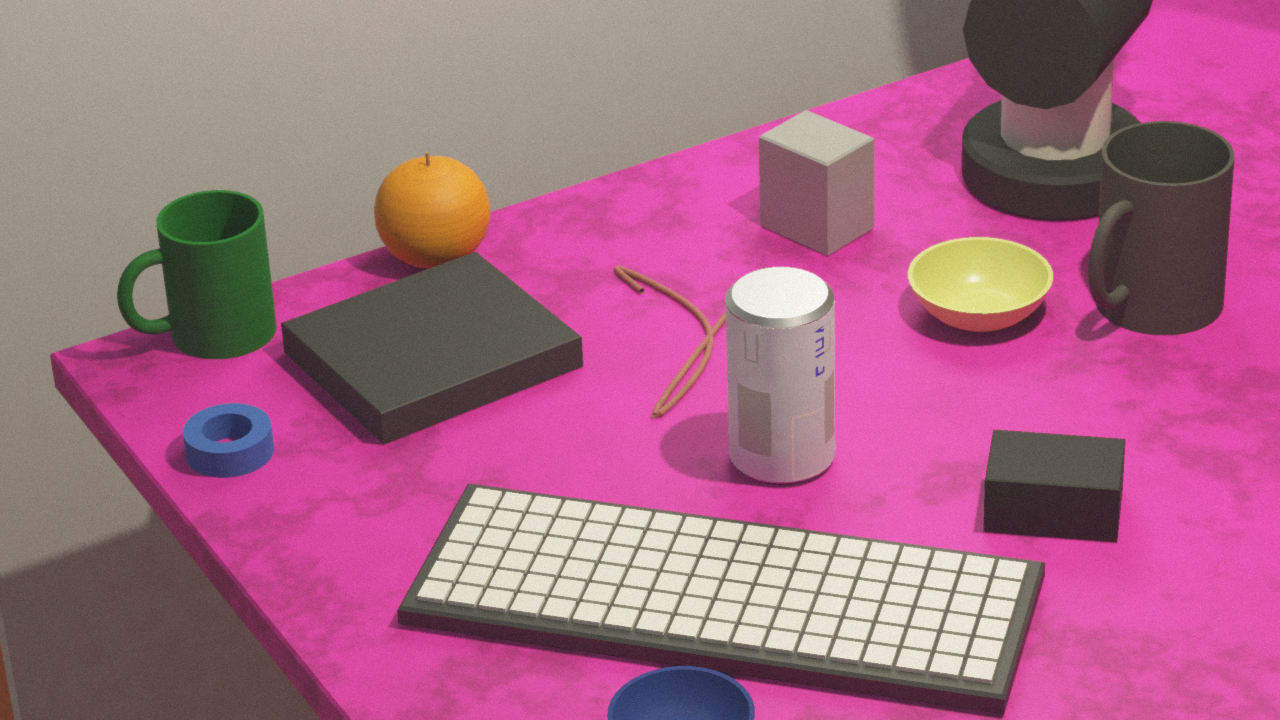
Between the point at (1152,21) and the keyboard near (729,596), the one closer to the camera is the keyboard near (729,596).
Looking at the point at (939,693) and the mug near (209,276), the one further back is the mug near (209,276).
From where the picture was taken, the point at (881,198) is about 2.3 m away.
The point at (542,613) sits 1.9 m from the camera.
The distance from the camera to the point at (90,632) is 2.5 m.
